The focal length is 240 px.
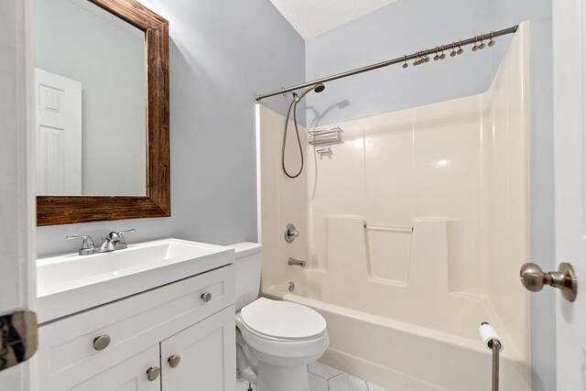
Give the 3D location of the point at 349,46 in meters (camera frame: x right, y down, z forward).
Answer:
(0.50, -1.32, 2.12)

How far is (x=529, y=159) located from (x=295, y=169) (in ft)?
4.90

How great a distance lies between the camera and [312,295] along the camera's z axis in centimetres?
208

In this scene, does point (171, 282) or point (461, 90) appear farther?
point (461, 90)

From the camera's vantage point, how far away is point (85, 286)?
55 centimetres

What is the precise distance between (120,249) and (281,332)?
77 centimetres

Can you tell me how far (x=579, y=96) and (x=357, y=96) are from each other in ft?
5.90

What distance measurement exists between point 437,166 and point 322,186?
911mm

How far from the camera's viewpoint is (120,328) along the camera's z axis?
0.61 m

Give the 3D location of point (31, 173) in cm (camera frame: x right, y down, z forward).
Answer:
(-28, -2, 25)

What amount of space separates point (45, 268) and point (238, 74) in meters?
1.38

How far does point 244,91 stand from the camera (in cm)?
161

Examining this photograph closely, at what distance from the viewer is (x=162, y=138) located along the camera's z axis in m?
1.12

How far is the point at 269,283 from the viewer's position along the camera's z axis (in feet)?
5.63

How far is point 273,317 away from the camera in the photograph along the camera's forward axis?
1241 millimetres

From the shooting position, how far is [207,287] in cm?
83

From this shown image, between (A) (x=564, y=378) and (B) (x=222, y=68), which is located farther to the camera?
(B) (x=222, y=68)

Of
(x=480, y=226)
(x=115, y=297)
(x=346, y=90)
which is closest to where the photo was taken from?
(x=115, y=297)

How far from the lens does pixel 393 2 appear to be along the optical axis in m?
1.91

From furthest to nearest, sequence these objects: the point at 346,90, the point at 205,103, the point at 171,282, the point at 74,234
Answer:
the point at 346,90 > the point at 205,103 > the point at 74,234 > the point at 171,282

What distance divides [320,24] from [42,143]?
85.4 inches

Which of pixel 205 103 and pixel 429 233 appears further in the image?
pixel 429 233

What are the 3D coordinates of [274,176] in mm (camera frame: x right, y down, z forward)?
(-145, -149, 1856)
